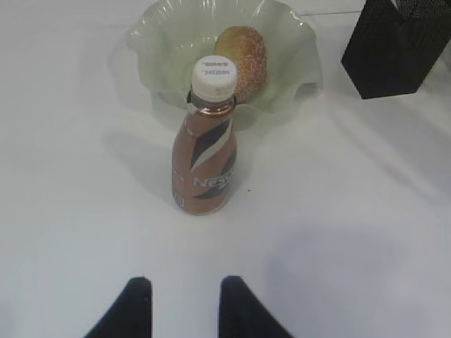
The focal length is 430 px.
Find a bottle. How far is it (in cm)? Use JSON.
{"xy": [205, 147], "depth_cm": 34.5}
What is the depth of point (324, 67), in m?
0.553
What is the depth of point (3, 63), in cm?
54.1
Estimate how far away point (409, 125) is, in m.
0.501
